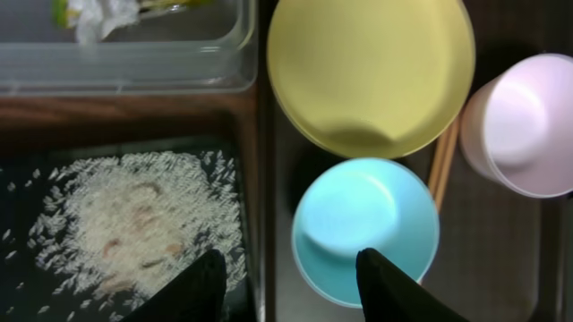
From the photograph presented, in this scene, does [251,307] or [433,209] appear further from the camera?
[251,307]

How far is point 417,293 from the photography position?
0.06m

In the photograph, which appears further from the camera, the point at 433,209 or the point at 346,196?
the point at 346,196

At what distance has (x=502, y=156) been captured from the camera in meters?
0.28

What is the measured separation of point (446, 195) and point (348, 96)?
137mm

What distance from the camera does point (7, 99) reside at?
9.59 inches

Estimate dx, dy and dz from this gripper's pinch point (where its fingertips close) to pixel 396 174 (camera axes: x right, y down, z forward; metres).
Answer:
(0.090, -0.023, 0.146)

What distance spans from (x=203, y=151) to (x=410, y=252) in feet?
0.67

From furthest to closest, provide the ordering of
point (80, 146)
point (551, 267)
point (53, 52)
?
point (551, 267), point (80, 146), point (53, 52)

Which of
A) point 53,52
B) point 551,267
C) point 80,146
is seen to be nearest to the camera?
point 53,52

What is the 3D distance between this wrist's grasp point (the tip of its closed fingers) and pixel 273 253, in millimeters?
182

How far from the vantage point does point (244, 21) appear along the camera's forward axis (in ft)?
0.54

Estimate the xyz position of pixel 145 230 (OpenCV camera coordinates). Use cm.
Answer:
(-12.6, 6.0, 25.3)

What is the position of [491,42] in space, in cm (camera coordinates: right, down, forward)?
(19.9, -11.7, 28.2)

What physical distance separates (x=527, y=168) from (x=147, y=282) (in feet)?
1.22

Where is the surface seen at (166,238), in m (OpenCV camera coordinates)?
(-0.108, 0.068, 0.257)

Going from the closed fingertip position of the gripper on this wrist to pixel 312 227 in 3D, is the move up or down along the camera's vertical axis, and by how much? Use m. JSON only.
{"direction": "down", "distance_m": 0.027}

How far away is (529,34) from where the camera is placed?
28.5 centimetres

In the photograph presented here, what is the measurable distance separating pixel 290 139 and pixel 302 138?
1.1 cm

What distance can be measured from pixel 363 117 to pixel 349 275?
14.7 centimetres

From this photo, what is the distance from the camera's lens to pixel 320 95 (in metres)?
0.27

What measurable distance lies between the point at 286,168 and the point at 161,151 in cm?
11.1

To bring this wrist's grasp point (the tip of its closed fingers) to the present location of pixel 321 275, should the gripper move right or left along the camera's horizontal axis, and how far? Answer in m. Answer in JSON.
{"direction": "right", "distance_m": 0.030}

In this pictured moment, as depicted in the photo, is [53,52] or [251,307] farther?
[251,307]

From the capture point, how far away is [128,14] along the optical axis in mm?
213

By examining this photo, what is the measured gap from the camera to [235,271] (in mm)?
270

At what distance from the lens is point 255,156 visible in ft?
0.87
